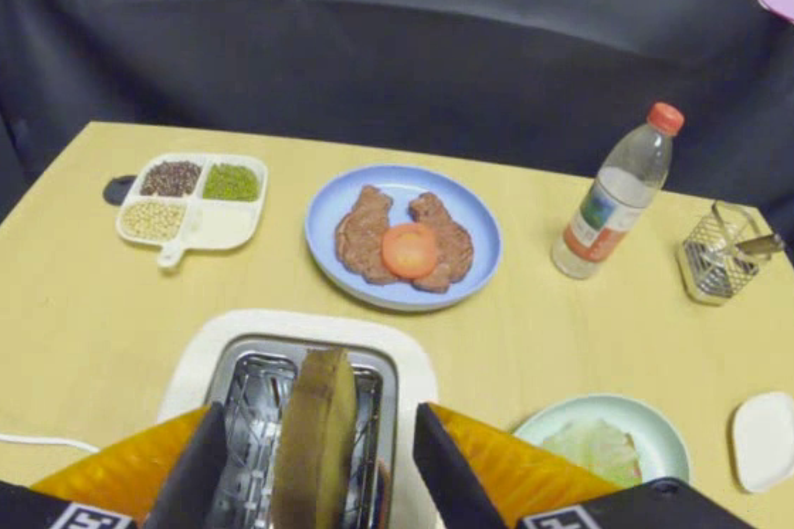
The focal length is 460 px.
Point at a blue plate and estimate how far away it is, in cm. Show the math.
Pixel: (401, 182)
Edge pixels: (306, 238), (501, 238)
Size in pixels = 501 - 306 = 195 px
True size ~ 20.9 cm
Depth = focal length * true size / size in pixels = 460 * 20.9 / 195 = 49.3 cm
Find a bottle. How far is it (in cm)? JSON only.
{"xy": [634, 172], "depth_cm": 35.2}
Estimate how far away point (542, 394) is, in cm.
34.6
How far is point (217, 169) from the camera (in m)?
0.532
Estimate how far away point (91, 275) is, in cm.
41.7
